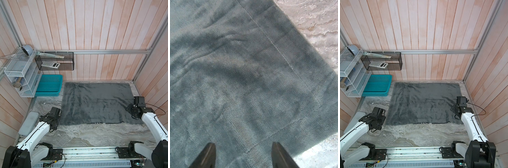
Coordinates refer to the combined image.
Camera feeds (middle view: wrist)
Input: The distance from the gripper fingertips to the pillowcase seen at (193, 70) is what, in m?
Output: 0.189m.
